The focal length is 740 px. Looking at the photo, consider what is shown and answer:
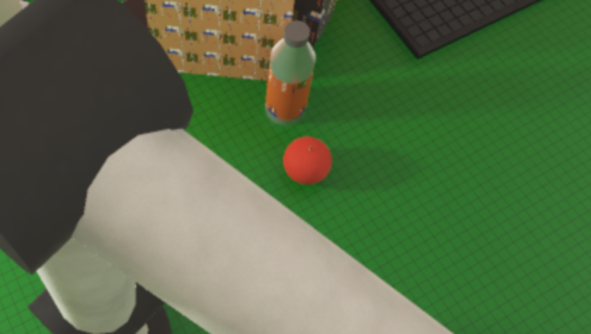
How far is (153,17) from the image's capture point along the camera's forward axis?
36.15 inches

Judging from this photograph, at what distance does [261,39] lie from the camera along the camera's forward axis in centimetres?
95.0

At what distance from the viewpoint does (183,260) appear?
0.322m

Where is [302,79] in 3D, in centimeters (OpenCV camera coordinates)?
(0.8, -10.8, 90.9)

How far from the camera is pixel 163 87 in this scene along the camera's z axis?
1.035ft

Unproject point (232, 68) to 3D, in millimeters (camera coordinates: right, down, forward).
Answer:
(-87, -137, 1012)

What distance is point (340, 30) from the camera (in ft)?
3.562

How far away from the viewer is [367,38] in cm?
108.3

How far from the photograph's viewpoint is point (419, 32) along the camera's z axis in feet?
3.523

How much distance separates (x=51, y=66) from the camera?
0.290 m

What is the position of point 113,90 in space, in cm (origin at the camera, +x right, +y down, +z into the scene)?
(-7.6, -3.2, 30.0)

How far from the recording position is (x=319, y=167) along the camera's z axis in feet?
3.050
